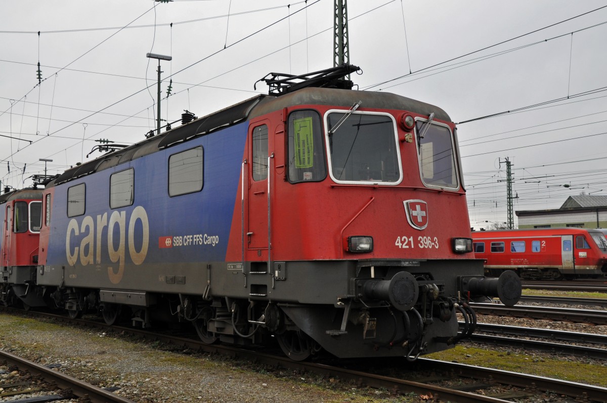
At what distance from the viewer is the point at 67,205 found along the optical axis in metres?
14.6

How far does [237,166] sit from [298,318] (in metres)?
2.46

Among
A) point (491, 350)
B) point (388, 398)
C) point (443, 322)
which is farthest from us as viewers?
point (491, 350)

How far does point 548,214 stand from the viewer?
6153cm

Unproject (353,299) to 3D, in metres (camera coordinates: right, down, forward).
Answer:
(0.59, 1.14, 6.75)

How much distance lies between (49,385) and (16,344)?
170 inches

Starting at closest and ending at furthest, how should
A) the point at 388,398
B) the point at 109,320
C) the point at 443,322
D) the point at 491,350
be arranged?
the point at 388,398, the point at 443,322, the point at 491,350, the point at 109,320

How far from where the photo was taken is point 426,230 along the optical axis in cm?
771

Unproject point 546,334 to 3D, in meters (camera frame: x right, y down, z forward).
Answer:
(4.48, 2.46, 10.73)

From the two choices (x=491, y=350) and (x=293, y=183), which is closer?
(x=293, y=183)

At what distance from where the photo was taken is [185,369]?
27.1 ft

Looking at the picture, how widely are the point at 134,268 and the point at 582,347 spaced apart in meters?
7.98

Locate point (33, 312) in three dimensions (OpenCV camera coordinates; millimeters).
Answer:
(-8203, 3361, 17609)

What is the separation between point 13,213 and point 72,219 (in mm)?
5339

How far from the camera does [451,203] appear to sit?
8188 millimetres

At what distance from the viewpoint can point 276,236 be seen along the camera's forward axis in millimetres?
7586

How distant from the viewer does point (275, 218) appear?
7617 millimetres

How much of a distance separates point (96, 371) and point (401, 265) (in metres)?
4.70

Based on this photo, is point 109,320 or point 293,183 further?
point 109,320

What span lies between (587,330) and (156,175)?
8.91 meters

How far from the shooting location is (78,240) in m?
13.7

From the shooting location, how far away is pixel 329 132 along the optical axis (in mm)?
7367

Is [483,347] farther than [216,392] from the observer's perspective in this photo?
Yes
